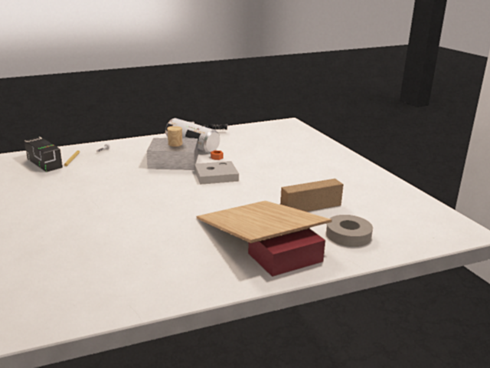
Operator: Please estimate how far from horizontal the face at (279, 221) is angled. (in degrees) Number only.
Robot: 15
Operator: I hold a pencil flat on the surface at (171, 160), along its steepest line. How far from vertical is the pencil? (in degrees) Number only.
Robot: 0
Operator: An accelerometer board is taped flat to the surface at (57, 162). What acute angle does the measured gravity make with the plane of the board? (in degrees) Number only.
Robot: 0
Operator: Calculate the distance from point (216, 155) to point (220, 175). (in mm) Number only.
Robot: 120
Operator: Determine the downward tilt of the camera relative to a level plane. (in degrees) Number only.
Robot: 24
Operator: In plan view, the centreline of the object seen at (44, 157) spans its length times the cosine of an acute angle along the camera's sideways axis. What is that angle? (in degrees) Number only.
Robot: 46
